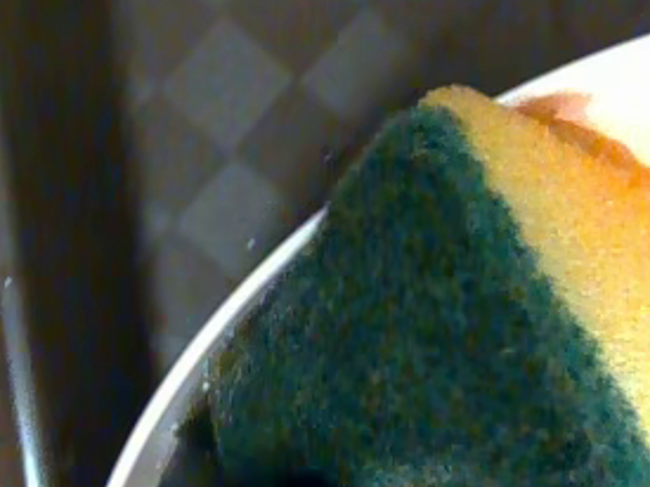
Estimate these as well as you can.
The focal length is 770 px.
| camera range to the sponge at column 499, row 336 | 75 mm |
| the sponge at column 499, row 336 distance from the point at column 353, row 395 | 16 mm |
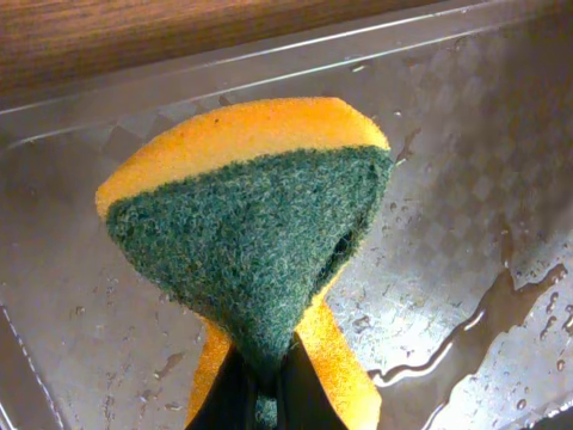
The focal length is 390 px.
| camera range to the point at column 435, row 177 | 211 mm |
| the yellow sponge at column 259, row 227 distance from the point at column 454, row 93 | 173 mm |
